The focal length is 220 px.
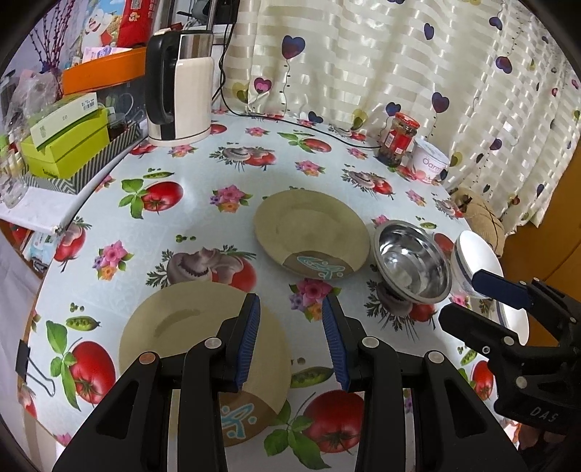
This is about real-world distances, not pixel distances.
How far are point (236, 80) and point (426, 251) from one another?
21.55 inches

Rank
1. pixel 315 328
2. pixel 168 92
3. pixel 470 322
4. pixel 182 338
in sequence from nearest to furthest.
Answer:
pixel 470 322
pixel 182 338
pixel 315 328
pixel 168 92

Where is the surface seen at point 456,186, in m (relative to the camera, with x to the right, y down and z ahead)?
(0.620, -0.214, 0.638)

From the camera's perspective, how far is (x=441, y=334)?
22.9 cm

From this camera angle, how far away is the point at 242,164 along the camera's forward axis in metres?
0.363

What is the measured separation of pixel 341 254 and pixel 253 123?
41.3 centimetres

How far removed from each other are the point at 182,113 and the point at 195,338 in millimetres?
380

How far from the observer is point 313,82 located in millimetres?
444

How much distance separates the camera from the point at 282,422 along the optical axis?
0.490 ft

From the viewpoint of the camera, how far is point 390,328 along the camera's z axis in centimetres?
22.7

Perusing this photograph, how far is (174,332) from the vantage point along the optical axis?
0.176m

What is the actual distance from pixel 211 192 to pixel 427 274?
332 millimetres

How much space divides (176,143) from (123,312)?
332 millimetres

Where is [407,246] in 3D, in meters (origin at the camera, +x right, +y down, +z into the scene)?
(0.171, 0.004, 0.290)

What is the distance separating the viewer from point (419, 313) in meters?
0.246

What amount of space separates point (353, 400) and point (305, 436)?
58 millimetres

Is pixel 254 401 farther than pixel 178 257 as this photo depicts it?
No

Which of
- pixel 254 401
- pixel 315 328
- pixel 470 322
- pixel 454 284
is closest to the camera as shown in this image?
pixel 470 322

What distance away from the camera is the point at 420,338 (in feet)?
0.730

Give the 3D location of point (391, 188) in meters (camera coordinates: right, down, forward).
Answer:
(0.216, -0.116, 0.424)

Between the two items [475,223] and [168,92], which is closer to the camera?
[168,92]

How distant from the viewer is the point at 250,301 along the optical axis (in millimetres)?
110

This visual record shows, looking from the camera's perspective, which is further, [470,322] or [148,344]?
[148,344]
